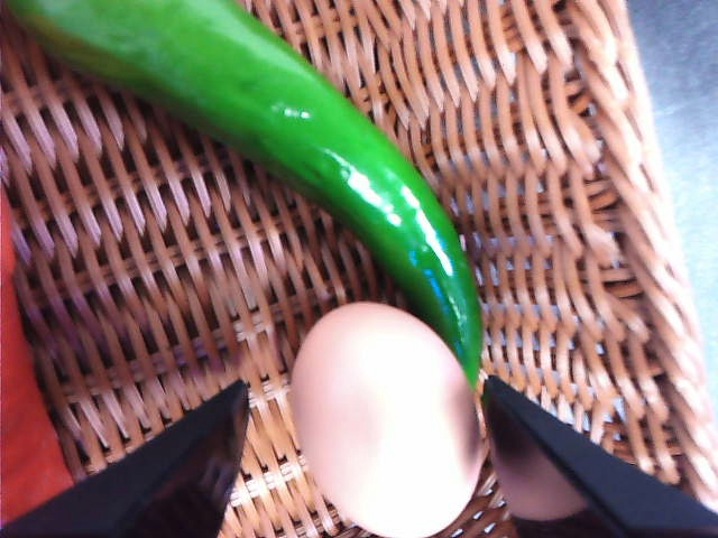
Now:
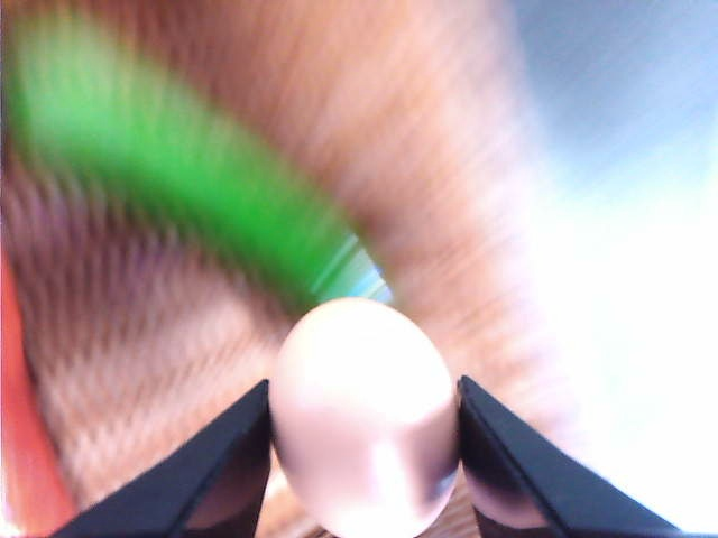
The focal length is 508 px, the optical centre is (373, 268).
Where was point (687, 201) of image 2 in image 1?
out of view
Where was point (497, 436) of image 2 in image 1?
on the gripper
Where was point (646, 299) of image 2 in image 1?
out of view
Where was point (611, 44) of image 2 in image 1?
out of view
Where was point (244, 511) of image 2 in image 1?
on the gripper
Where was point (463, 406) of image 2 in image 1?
on the gripper
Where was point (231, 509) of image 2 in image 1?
on the gripper
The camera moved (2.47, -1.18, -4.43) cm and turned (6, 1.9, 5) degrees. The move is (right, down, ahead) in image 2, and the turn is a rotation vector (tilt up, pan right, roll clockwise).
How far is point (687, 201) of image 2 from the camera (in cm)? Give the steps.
Same point in image 1: out of view, so can't triangulate
Depth by eye ≈ 26.7 cm
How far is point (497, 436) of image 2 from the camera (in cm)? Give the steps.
Same point in image 1: it moves with the camera, so can't triangulate
Depth by eye ≈ 9.4 cm
